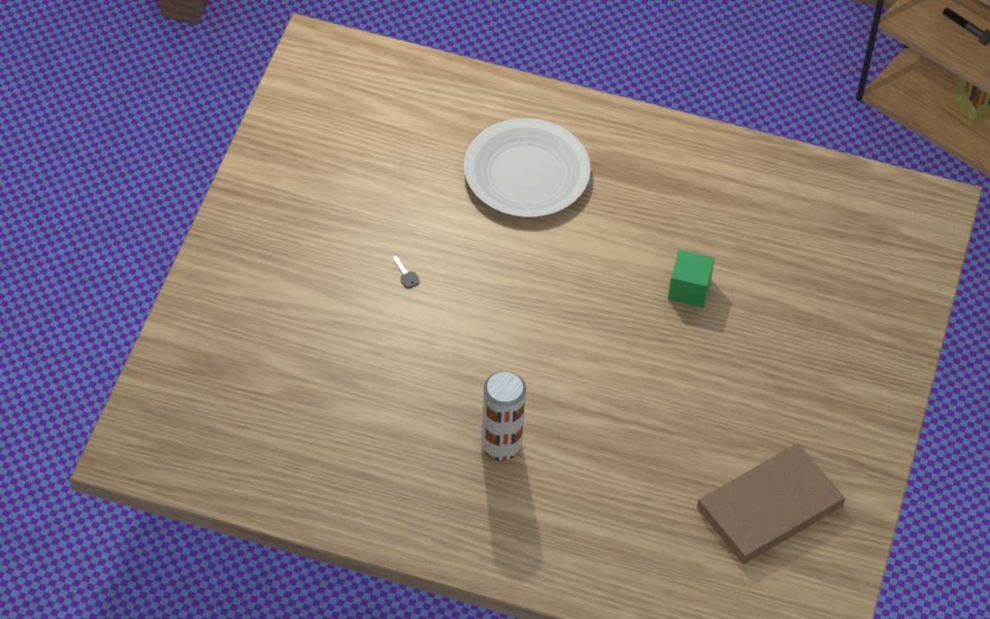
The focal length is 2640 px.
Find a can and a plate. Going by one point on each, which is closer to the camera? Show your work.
Can: at (503, 415), depth ~ 329.1 cm
Plate: at (527, 167), depth ~ 366.0 cm
Comparison: 329.1 < 366.0
Closer to the camera: can
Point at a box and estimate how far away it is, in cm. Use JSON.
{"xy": [770, 503], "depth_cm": 332.9}
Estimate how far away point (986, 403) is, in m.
4.588
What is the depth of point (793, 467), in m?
3.362
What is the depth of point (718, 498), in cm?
333.1
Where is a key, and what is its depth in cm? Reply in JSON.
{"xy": [407, 275], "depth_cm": 354.5}
